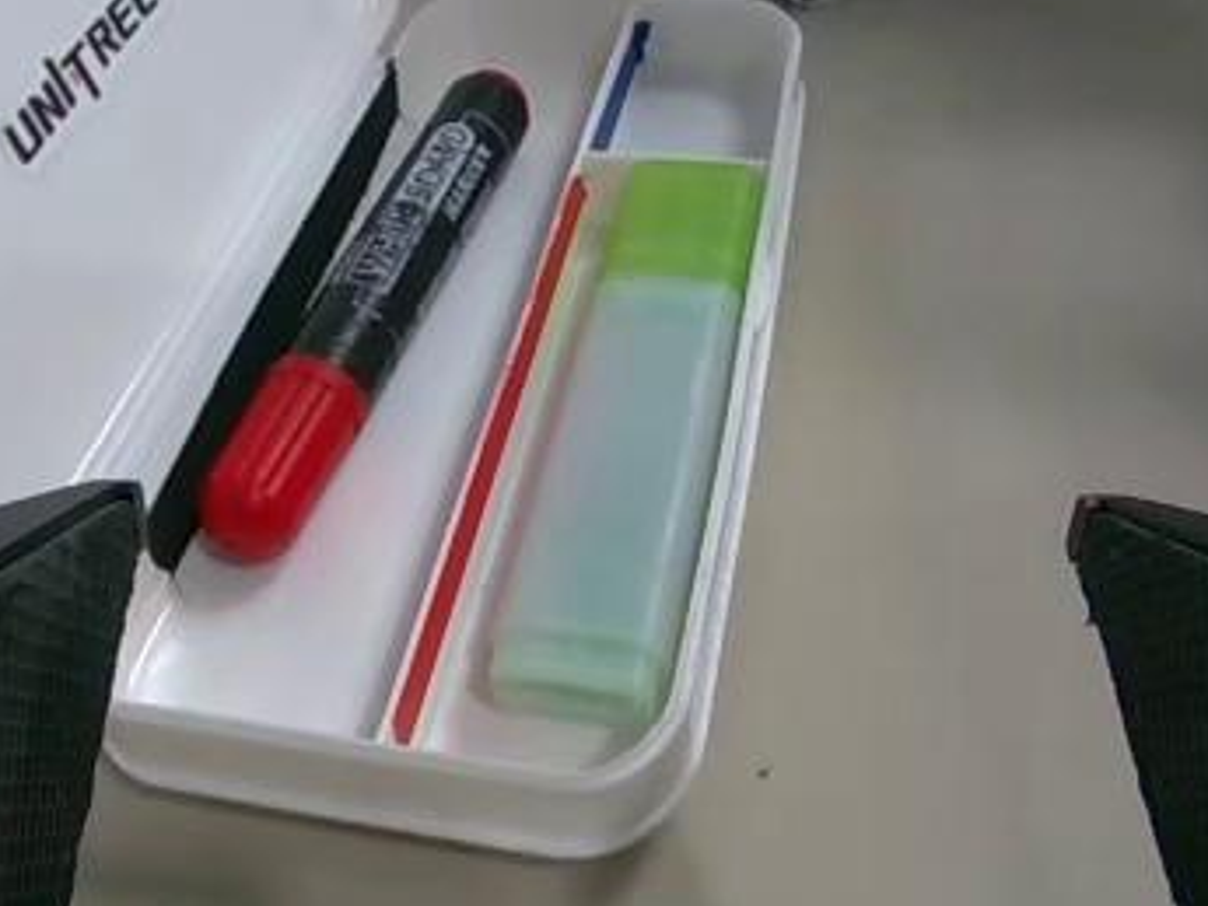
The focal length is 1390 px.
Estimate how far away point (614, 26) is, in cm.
30.7
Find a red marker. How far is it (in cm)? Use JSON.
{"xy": [358, 327], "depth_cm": 23.3}
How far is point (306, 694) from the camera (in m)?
0.202
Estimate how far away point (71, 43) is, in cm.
21.7
